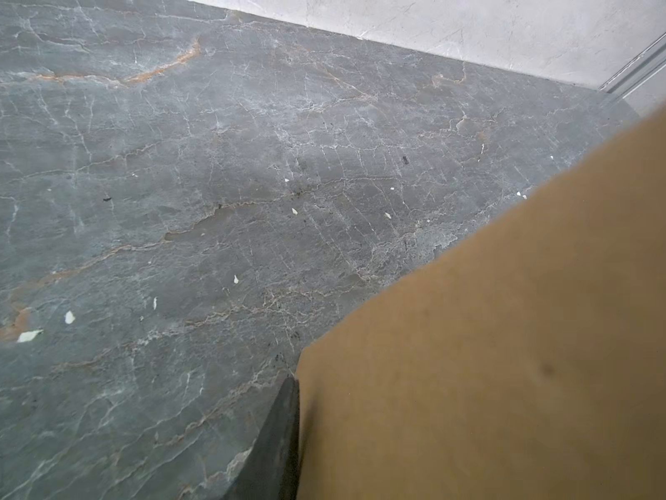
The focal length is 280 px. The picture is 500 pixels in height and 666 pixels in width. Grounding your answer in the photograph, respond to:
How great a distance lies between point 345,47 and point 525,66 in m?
0.366

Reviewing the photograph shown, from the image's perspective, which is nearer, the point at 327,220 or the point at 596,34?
the point at 327,220

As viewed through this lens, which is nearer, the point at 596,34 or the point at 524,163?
the point at 524,163

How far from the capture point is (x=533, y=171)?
1.027 ft

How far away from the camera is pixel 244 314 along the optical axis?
5.85 inches

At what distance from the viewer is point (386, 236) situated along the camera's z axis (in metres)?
0.203

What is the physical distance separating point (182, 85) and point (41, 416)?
0.197 m

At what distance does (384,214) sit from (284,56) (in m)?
0.171

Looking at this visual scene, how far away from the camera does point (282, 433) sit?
0.073m

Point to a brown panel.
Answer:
[529,324]

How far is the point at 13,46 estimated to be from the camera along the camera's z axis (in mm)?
166

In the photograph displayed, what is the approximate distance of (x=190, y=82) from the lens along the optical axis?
0.663ft

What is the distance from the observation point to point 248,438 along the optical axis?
0.419 feet

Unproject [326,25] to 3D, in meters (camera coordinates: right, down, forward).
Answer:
(-0.009, -0.246, 0.317)

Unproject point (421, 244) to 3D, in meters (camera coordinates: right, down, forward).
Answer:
(0.065, -0.004, 0.212)

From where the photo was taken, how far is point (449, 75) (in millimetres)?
347

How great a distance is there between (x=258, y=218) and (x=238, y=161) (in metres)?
0.045

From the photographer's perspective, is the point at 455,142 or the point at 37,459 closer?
the point at 37,459
